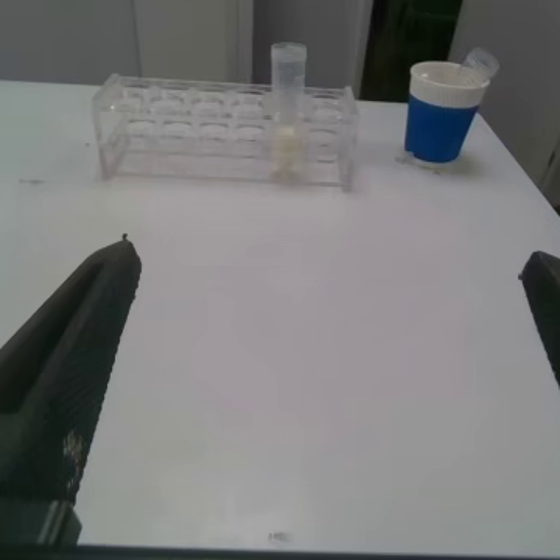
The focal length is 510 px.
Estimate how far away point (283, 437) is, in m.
0.28
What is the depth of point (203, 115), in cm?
48.1
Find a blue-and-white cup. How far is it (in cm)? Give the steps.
Pixel: (450, 84)
Edges: (442, 162), (451, 62)
Span in the image = √((451 - 442)² + (162 - 62)²) = 100 px
Real span ≈ 10.1 cm
Depth = focal length · real span / span in the image = 510 · 10.1 / 100 = 51.5 cm
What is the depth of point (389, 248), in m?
0.42
